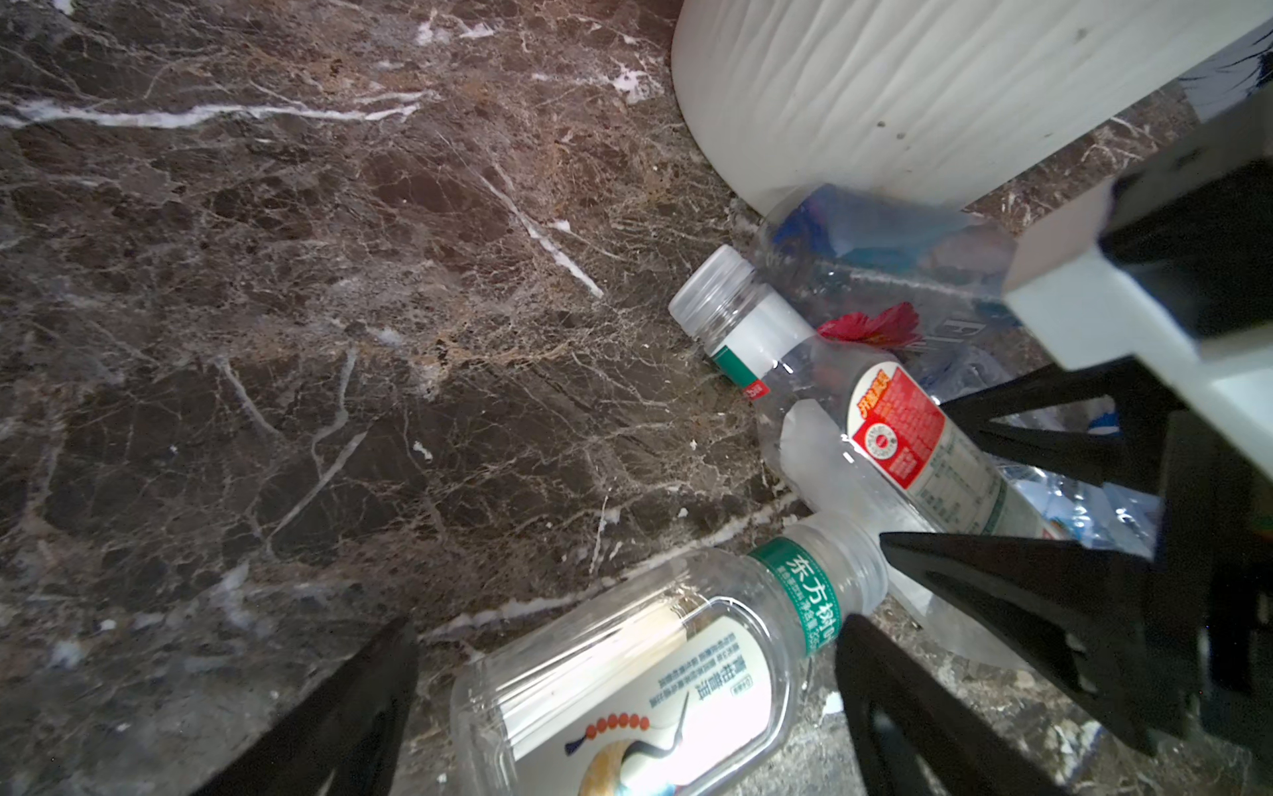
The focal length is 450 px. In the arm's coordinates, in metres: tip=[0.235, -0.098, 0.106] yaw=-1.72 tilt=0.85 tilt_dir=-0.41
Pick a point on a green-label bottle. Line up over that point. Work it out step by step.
Green-label bottle: at (654, 674)
Going straight down, the gripper lands at: (550, 601)
Error right in the image ~ 0.021 m
Error up in the image ~ -0.015 m
Image right, in the arm's axes = (cos(yaw), sin(yaw)) = (cos(-1.72), sin(-1.72)) = (-0.149, -0.989)
Image up, in the arm's axes = (-sin(yaw), cos(yaw)) = (0.989, -0.149)
Move = error right * image right + error up * image up = 0.021 * (-0.149, -0.989) + (-0.015) * (0.989, -0.149) = (-0.018, -0.019) m
New position = tip + move = (0.235, -0.098) + (-0.018, -0.019) = (0.217, -0.117) m
Length of the move = sqrt((-0.018)**2 + (-0.019)**2) = 0.026 m
Lined up already (within 0.02 m)? 0.026 >= 0.02, so no
